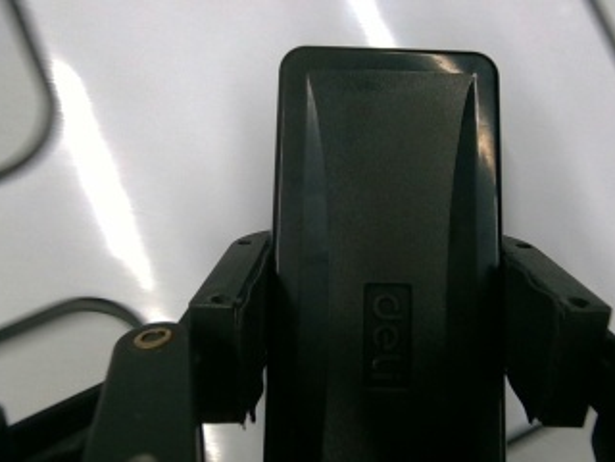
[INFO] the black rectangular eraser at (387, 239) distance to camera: 0.076 metres
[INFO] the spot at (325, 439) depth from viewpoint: 0.074 metres
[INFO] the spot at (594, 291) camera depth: 0.115 metres
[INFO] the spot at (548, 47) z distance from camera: 0.123 metres
